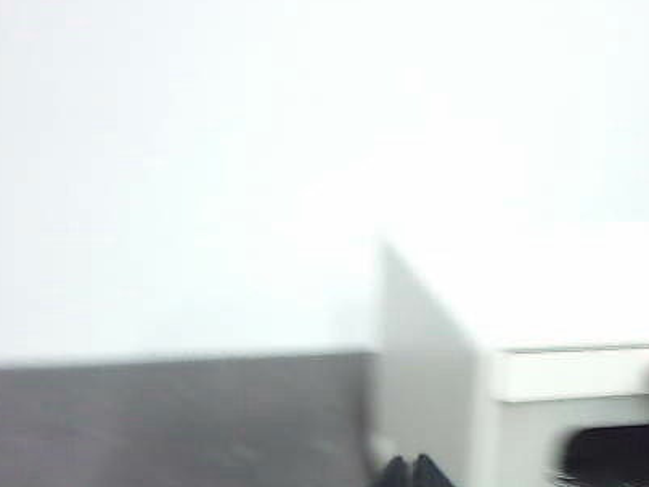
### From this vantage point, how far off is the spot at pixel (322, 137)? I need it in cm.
Approximately 72.2 cm.

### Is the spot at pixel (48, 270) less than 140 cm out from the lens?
yes

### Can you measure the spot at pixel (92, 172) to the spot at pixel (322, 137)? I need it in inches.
8.4 in

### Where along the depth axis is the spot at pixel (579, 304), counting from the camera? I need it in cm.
It's about 34.0 cm away.

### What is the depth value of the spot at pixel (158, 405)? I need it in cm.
The depth is 65.2 cm.

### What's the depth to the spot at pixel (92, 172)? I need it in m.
Depth: 0.710 m.

